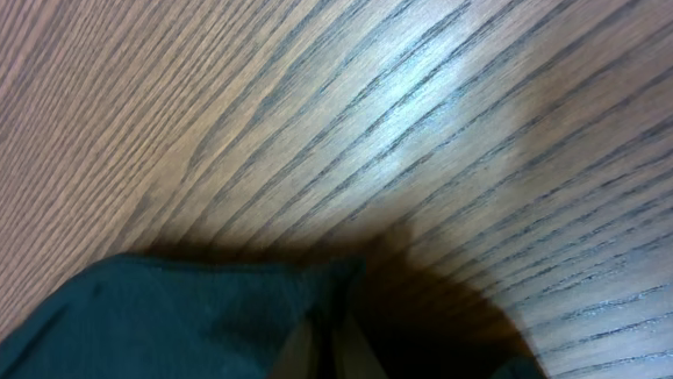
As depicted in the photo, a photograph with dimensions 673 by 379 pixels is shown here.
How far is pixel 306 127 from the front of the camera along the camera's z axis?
0.448ft

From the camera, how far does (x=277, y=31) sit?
0.431 feet

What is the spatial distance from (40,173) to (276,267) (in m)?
0.147

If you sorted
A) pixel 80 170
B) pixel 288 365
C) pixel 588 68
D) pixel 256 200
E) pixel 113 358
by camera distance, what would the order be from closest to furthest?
pixel 288 365, pixel 588 68, pixel 256 200, pixel 80 170, pixel 113 358

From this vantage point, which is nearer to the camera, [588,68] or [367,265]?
[588,68]

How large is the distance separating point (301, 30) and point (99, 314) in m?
0.192

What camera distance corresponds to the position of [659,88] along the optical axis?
9.9 centimetres

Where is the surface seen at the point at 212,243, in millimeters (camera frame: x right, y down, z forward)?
(-56, 24, 166)

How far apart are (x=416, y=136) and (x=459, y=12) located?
0.125ft

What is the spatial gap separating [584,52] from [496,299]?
7.9 centimetres

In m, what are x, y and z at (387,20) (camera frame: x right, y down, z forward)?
(0.016, -0.053, 0.118)

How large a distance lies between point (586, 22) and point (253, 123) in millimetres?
108

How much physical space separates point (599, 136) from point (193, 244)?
0.158m

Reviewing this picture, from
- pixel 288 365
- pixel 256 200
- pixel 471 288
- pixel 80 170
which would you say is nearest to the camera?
pixel 288 365

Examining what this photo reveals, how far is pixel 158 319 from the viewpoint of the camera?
0.189 meters

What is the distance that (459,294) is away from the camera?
0.132 metres

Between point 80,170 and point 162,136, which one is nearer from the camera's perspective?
point 162,136

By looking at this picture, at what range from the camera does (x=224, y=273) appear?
0.163 m

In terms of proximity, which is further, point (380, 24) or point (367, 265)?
point (367, 265)

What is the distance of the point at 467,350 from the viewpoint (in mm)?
136

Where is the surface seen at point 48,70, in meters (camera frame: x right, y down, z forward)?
(-0.138, -0.057, 0.176)

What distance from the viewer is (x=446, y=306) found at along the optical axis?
13.4 cm

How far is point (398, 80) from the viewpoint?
0.121m
